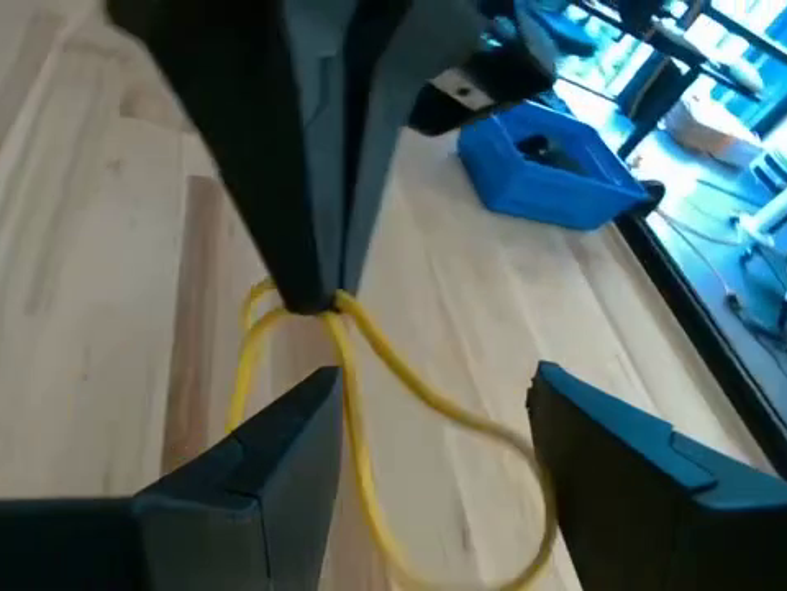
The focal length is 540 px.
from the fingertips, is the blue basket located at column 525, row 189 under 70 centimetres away Yes.
